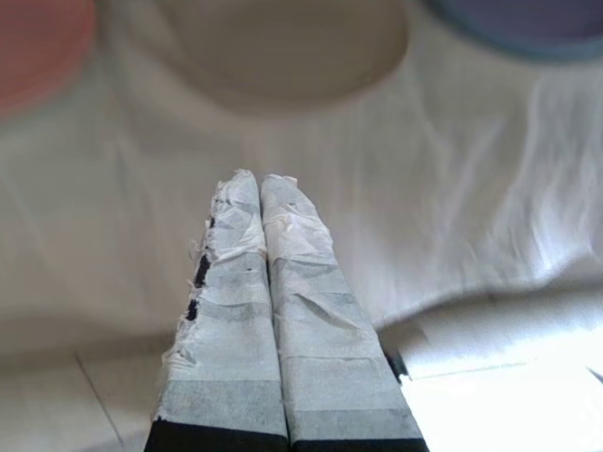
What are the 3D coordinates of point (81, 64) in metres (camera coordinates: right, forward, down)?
(-0.177, 0.409, -0.131)

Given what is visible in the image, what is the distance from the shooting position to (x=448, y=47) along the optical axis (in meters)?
0.495

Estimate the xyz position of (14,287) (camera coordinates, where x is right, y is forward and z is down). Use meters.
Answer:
(-0.271, 0.469, 0.059)

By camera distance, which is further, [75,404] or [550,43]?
[75,404]

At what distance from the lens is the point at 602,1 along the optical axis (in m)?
0.533

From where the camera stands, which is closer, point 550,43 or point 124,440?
point 550,43

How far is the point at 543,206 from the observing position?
0.570m

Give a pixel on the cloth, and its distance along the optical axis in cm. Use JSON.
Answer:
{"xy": [180, 194], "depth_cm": 43.5}

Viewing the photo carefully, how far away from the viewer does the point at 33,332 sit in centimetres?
63.2

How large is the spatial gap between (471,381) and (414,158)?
265 mm

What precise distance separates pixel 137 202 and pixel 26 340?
355 millimetres

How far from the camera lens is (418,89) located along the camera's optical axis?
481mm

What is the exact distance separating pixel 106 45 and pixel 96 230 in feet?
0.515

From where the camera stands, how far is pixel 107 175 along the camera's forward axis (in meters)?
0.410

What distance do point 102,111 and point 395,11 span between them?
0.276 meters

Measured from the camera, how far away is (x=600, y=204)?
61.4 centimetres

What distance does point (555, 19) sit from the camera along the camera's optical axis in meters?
0.522

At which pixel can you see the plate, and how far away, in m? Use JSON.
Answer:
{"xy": [276, 34], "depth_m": 0.472}

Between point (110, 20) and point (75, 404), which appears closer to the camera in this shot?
point (110, 20)
